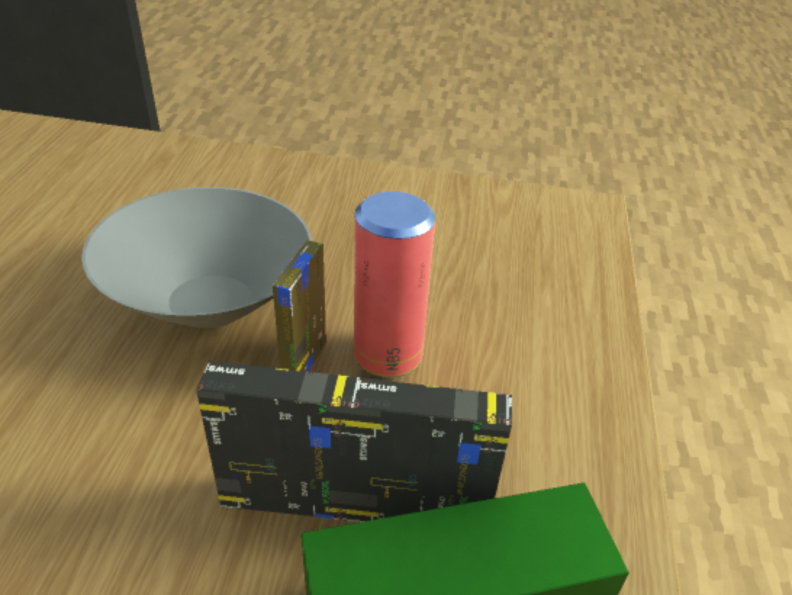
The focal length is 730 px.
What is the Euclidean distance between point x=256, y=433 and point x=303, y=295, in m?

0.126m

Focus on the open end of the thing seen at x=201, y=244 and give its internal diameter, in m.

0.162m

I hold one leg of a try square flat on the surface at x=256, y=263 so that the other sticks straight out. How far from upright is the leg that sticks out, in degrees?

45°

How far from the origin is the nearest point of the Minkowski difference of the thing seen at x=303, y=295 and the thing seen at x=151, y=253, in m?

0.009m

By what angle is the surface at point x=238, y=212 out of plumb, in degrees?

40°

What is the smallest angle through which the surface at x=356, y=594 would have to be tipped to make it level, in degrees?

0°

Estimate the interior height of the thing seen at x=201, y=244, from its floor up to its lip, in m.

0.054m

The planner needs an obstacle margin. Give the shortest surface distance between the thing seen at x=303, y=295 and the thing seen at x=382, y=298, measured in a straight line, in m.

0.024m

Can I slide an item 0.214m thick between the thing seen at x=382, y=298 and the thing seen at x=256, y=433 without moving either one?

no

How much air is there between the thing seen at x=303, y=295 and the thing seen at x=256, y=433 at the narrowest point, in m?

0.083m

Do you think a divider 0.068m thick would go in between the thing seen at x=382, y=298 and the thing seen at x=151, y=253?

no

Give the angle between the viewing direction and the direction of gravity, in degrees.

51°

